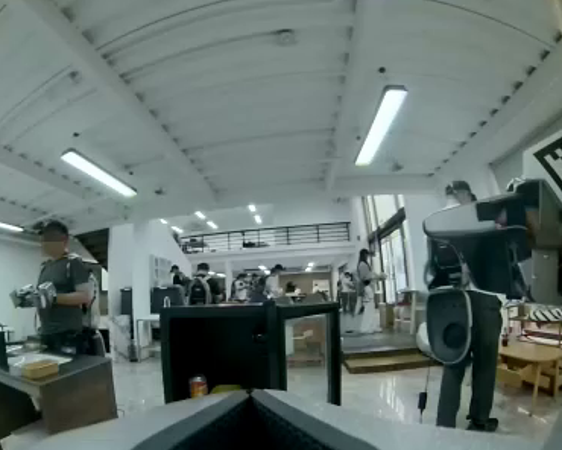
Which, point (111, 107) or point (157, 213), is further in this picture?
point (157, 213)

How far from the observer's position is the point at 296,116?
2.521 metres

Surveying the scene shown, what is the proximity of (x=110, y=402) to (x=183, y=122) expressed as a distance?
259.8 centimetres

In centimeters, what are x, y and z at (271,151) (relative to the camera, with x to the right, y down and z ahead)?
(-12.0, -98.8, 309.7)

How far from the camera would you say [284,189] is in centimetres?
404.0

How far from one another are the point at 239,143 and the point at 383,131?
5.413 ft

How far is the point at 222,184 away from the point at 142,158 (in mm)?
1376

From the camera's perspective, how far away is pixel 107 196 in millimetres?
3470

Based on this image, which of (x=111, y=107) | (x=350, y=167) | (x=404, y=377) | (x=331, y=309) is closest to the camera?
(x=331, y=309)

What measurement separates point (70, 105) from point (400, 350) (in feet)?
16.581

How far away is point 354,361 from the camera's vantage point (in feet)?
9.467

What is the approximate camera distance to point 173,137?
2.537 m

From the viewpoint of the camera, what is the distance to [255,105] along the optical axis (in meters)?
2.305

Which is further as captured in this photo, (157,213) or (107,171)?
(157,213)

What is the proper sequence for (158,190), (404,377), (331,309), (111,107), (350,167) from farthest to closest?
1. (350,167)
2. (158,190)
3. (404,377)
4. (111,107)
5. (331,309)

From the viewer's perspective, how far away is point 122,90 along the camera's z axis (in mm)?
1645

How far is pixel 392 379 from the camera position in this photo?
7.542 feet

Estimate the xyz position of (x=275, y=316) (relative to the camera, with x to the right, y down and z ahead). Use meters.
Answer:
(-0.011, 0.257, 0.610)

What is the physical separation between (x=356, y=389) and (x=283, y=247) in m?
3.459

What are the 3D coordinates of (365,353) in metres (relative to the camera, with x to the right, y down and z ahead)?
(1.295, 1.827, 2.981)

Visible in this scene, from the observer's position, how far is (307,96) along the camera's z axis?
225.3cm

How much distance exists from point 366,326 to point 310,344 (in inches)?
153.10

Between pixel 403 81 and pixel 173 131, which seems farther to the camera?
pixel 173 131
